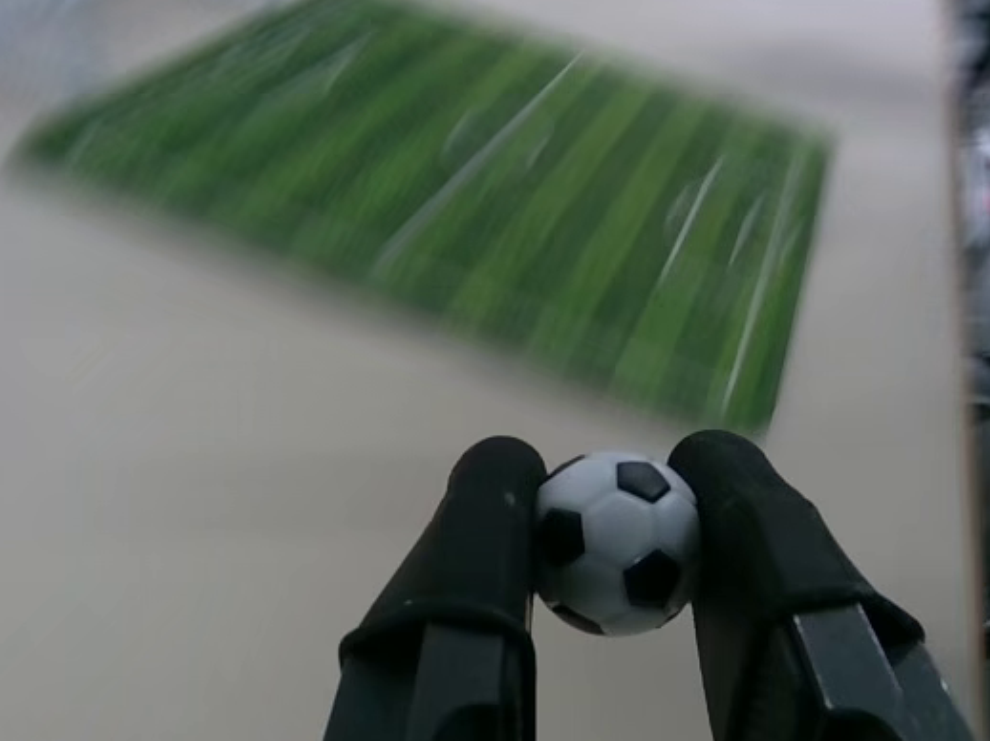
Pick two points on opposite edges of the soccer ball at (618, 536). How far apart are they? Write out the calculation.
Physical span: about 2.1 cm
Endpoints: (618, 453), (618, 635)
Apparent span = 635 - 453 = 182 px
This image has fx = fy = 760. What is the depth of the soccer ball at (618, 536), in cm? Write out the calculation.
Distance = focal length * physical span / apparent span = 760 * 2.1 / 182 = 8.8 cm
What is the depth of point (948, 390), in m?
0.223
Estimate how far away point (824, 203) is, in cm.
28.3
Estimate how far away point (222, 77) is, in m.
0.282
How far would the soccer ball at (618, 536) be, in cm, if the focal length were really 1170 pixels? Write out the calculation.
Distance = focal length * physical span / apparent span = 1170 * 2.1 / 182 = 13.5 cm
